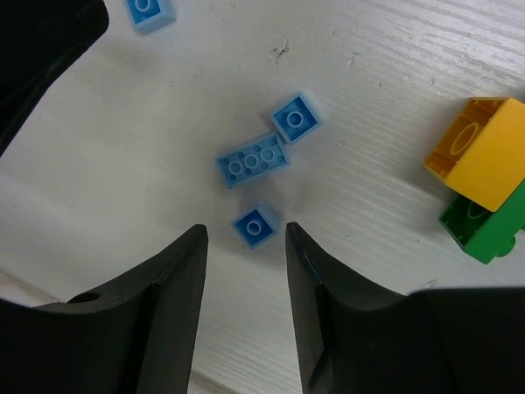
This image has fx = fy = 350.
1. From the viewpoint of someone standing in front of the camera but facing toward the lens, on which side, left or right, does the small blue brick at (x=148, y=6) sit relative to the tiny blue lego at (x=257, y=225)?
right
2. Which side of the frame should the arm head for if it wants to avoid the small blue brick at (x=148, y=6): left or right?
right
